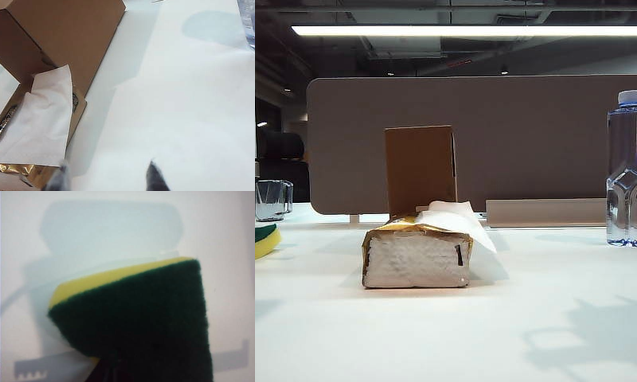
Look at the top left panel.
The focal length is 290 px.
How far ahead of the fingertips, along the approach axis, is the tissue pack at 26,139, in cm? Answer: 17.2 cm.
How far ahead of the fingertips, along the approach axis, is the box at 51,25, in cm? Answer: 29.0 cm.
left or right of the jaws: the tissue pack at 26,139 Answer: Left.
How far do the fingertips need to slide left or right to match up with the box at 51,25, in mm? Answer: Left 114 mm.
